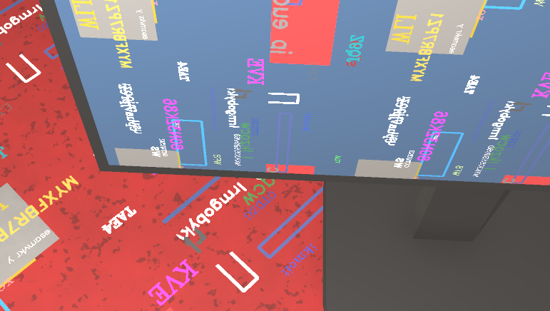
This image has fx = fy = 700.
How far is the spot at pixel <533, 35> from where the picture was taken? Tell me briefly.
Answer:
About 0.397 m from the camera.
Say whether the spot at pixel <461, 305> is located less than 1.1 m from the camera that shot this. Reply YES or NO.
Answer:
YES
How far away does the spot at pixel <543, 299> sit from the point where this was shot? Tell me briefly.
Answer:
Somewhere near 0.620 m.
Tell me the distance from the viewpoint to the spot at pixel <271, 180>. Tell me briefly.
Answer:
Looks like 0.688 m.
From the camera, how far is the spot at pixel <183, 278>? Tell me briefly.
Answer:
Its depth is about 0.631 m.
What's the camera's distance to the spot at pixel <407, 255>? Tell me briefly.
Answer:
Looks like 0.639 m.
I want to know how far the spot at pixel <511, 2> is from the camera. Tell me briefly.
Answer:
It's about 0.376 m away.
